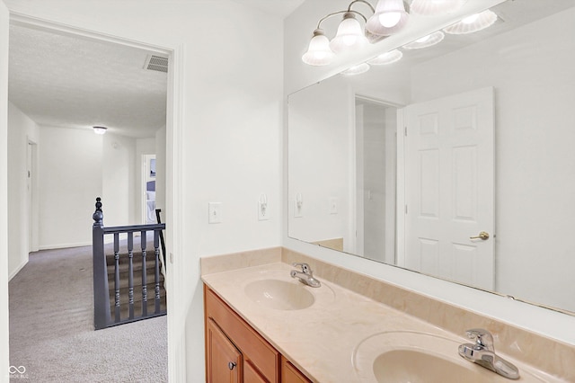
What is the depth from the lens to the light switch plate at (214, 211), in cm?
172.4
